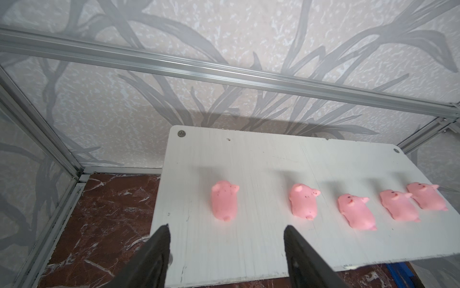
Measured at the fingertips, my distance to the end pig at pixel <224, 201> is 9 cm.
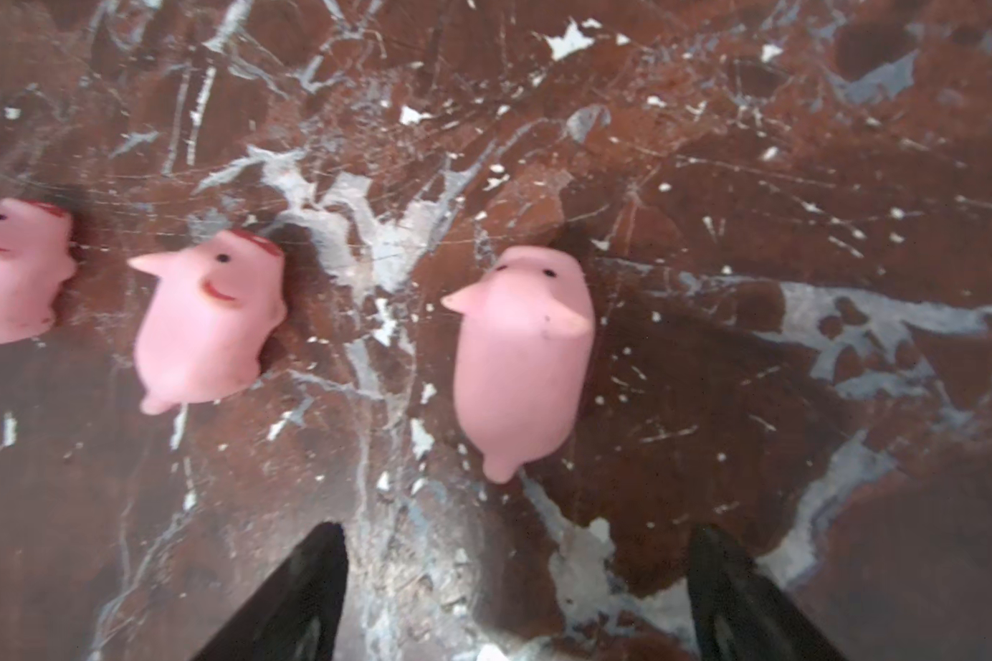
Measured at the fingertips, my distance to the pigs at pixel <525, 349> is 4 cm.
